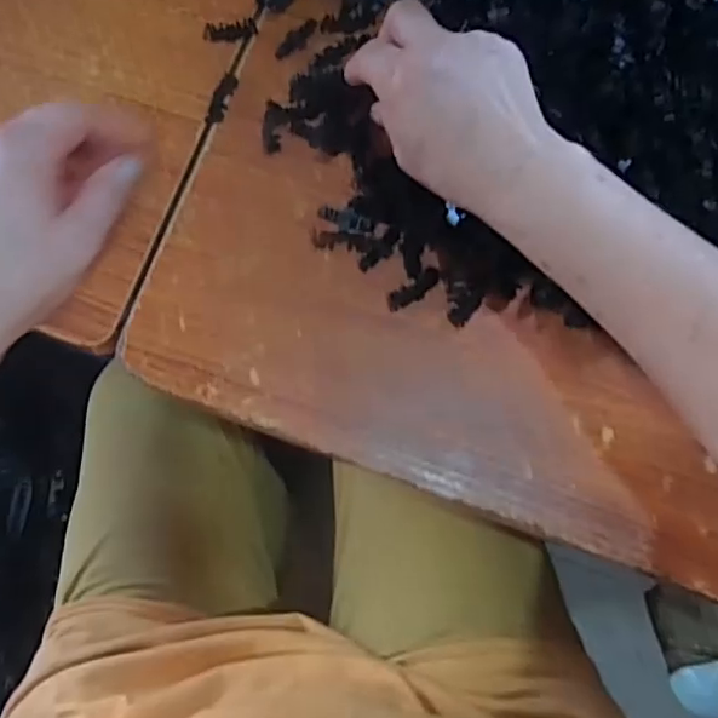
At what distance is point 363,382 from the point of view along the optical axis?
40.0 centimetres

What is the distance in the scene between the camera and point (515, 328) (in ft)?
1.366

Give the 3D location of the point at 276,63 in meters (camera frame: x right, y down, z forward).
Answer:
(-0.053, -0.192, 0.423)

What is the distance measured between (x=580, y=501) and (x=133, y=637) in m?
0.295

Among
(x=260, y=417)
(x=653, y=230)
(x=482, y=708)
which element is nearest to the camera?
(x=653, y=230)

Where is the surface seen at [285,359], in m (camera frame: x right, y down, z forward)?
(-0.044, -0.001, 0.397)

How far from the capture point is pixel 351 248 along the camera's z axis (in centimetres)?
41.0

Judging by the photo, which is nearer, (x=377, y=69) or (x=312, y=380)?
(x=377, y=69)

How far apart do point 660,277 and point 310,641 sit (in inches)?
12.64

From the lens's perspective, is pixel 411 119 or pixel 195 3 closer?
pixel 411 119

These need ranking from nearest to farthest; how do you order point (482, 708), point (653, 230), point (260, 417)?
point (653, 230)
point (260, 417)
point (482, 708)

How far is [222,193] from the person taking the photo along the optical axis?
16.04 inches

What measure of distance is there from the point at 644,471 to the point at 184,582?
1.015 feet

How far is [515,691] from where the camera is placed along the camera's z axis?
44.0 centimetres

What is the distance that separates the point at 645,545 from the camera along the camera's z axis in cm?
40.3

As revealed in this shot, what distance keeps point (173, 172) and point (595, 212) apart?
0.241 metres

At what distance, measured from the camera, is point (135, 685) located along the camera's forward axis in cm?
44.1

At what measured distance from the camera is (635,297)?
33.1 cm

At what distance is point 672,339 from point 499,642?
228 millimetres

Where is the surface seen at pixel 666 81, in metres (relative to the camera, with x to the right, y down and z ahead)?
(0.172, -0.158, 0.399)

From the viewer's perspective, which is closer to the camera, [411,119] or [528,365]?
[411,119]

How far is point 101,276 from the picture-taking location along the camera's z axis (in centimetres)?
39.3

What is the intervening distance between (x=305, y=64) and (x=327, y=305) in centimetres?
16.1
